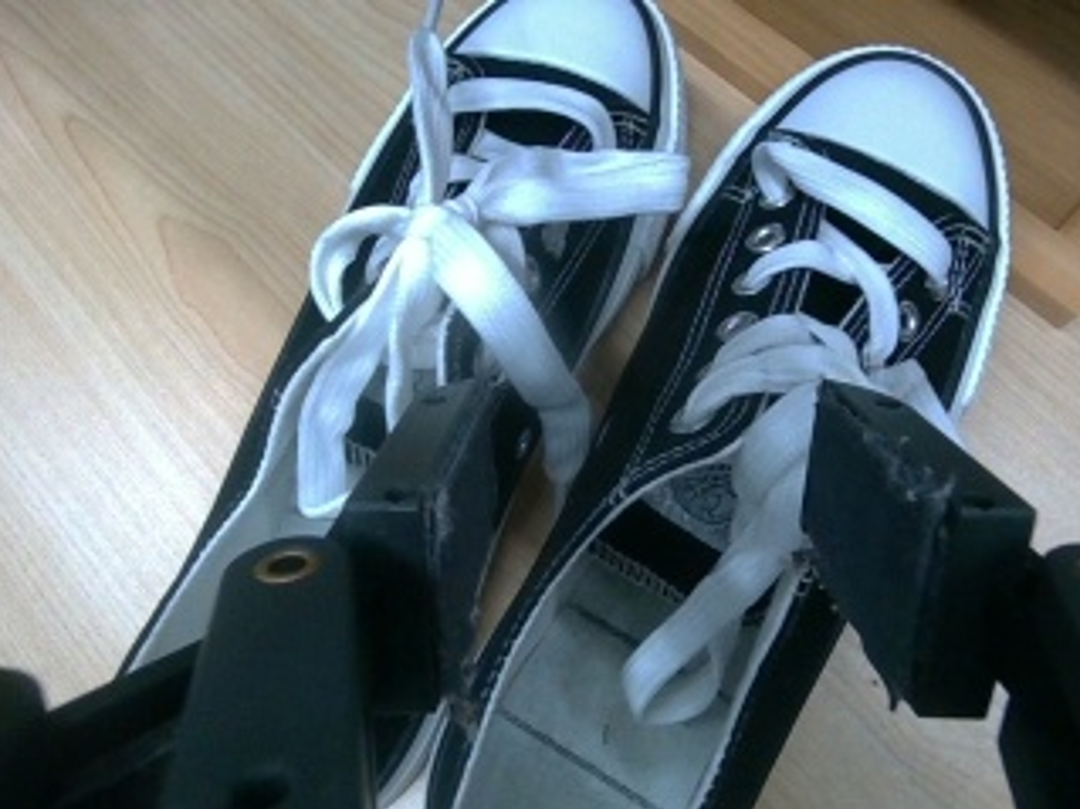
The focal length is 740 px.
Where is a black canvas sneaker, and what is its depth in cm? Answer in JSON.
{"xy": [485, 248], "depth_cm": 13.1}
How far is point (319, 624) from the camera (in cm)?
6.3
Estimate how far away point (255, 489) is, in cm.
15.7
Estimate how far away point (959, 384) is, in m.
0.189
